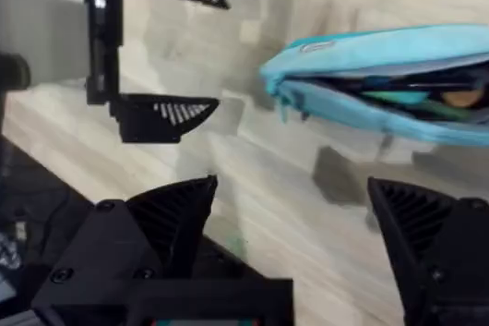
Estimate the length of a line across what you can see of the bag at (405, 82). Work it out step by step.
True size ≈ 8.3 cm
Edges: (402, 134), (409, 27)
Apparent size = √((409 - 402)² + (134 - 27)²) = 107 px
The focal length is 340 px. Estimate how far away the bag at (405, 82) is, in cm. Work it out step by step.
Depth = focal length × true size / apparent size = 340 × 8.3 / 107 = 26.4 cm
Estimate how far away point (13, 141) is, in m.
0.643
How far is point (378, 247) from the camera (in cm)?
35.9
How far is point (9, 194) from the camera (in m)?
2.509
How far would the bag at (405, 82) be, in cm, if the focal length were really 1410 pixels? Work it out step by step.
Depth = focal length × true size / apparent size = 1410 × 8.3 / 107 = 109.4 cm
